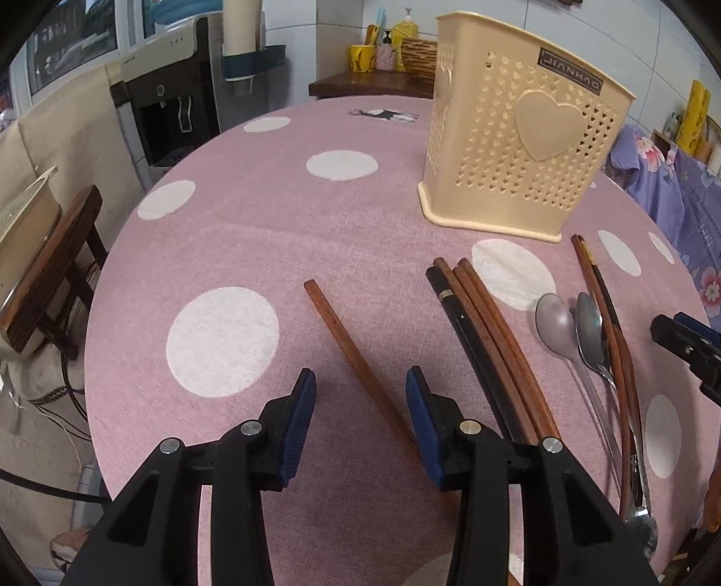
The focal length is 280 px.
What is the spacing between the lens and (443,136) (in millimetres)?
158

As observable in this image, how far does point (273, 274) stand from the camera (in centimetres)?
16.9

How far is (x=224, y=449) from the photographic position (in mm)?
62

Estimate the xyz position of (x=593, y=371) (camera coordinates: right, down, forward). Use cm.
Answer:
(15.0, 4.9, 13.1)

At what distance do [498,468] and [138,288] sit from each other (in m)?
0.226

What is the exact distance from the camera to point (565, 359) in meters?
0.137

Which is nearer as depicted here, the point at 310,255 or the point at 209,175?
the point at 310,255

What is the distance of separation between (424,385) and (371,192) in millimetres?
176

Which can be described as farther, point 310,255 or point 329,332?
point 310,255

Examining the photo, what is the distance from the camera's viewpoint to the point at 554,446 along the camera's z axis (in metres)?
0.055

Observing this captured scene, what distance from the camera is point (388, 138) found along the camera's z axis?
0.312 m

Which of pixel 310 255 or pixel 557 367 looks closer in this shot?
pixel 557 367

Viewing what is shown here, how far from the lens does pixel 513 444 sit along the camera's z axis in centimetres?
6.5

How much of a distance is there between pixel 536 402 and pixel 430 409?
0.080 metres

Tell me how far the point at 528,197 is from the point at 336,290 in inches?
6.20

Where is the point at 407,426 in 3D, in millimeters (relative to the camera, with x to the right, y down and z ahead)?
(21, 60, 116)

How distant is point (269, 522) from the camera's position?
0.281 ft

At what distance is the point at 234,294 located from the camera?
159mm

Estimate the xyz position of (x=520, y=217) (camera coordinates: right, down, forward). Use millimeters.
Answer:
(127, -60, 193)

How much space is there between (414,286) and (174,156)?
0.888 metres

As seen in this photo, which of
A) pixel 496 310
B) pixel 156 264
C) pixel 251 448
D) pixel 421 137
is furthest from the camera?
pixel 421 137

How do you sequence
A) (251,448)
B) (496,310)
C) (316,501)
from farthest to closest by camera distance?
1. (496,310)
2. (316,501)
3. (251,448)

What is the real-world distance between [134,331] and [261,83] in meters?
0.807
